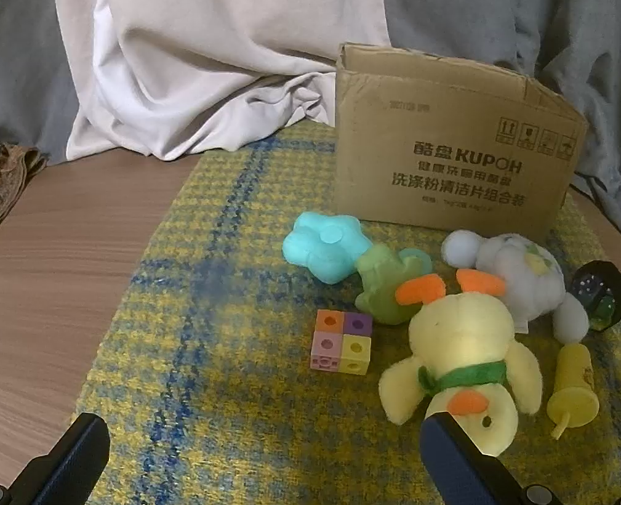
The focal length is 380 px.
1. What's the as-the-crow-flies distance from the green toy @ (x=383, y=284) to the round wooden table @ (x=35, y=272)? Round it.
36 centimeters
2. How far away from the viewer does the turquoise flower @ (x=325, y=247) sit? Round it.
31 centimeters
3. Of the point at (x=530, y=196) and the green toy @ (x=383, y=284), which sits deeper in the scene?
The point at (x=530, y=196)
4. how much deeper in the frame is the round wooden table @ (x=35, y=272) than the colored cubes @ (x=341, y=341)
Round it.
9 centimeters
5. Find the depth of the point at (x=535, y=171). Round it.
30 centimeters
